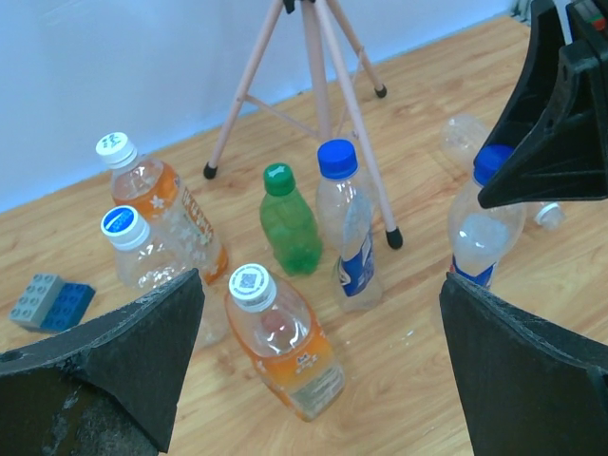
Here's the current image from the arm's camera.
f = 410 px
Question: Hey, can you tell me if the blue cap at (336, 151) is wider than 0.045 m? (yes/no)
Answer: no

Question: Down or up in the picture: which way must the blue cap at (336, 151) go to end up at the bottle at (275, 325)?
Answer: down

